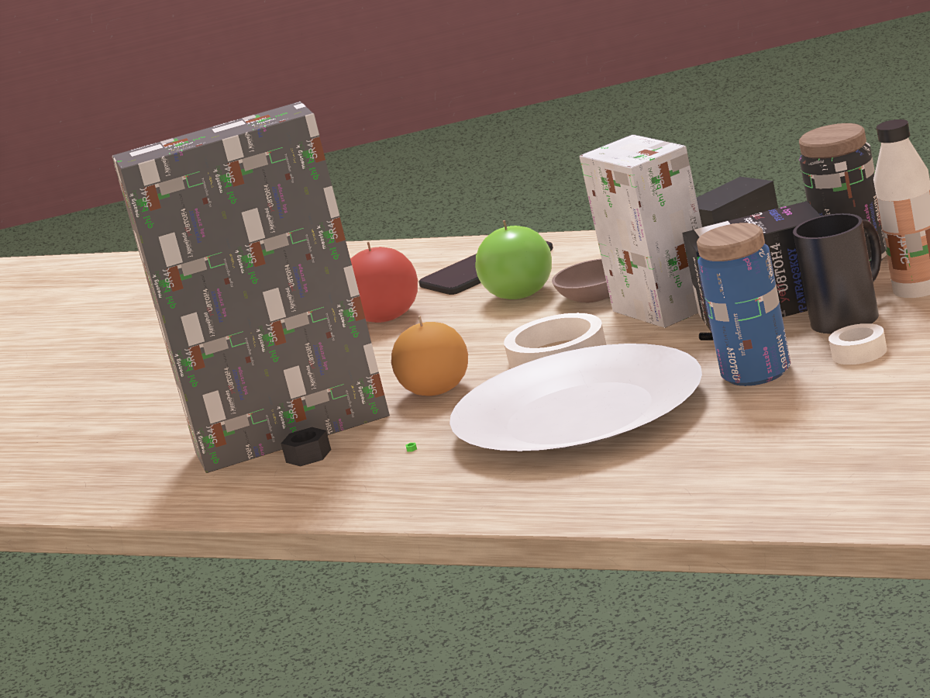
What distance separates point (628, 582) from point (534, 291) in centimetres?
83.4

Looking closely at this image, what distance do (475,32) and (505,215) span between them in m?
0.817

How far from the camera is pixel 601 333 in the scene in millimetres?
2487

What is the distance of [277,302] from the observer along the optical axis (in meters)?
2.394

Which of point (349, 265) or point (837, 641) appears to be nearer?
point (349, 265)

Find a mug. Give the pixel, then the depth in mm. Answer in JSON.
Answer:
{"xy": [838, 270], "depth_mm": 2374}

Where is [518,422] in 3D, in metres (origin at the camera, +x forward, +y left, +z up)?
(2.358, -0.049, -0.068)

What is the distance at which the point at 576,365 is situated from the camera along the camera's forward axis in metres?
2.432

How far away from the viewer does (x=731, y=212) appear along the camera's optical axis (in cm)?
265.9

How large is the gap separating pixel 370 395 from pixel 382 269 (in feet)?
0.867

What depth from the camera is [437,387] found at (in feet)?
8.055

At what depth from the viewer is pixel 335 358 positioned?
2.426 metres

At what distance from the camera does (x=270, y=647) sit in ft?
11.372

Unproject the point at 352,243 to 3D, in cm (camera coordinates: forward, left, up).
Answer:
(300.6, 13.3, 12.3)

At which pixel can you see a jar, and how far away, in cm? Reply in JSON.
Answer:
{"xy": [742, 304], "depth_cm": 229.1}

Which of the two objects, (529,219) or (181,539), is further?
(529,219)

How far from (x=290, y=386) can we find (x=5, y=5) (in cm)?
343.1

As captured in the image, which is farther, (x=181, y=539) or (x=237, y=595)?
(x=237, y=595)

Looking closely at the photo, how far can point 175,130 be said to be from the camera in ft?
18.922
